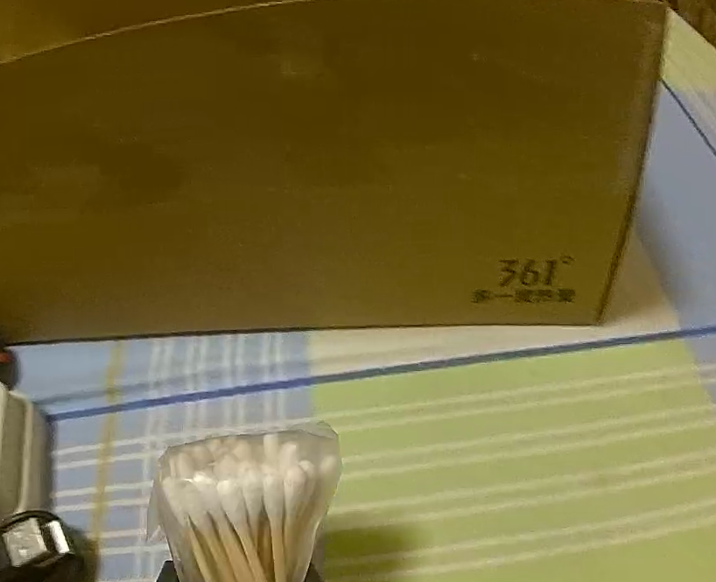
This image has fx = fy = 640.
**I'd like to know the distance between the surface at (66,147) and the surface at (551,428). Give it in centimeters.**
17.4 centimetres

**Is the gap between the camera and the surface at (670,217) smaller than 38 centimetres? (Y/N)**
Y

**How far from the camera would you say the surface at (65,129) is? Give it in centimeters.**
16.8 centimetres

**whats closer to the camera the surface at (40,315) or the surface at (529,482)**
the surface at (529,482)

**Need depth of the surface at (66,147) from the camera. Give it in centimeters.**
17.3 centimetres

